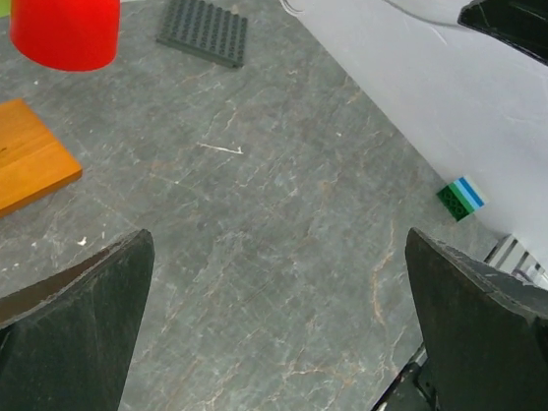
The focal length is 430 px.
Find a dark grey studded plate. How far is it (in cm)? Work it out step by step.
Position in the image: (202, 30)
Opposite edges: (164, 15), (244, 43)
Apparent span = √((244 − 164)² + (43 − 15)²) = 85 px
Real span ≈ 14.0 cm
Distance = focal length × real span ÷ apparent span = 430 × 14.0 ÷ 85 = 70.8 cm
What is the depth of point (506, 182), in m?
0.777
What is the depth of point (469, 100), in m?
0.765
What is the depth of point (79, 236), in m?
0.467
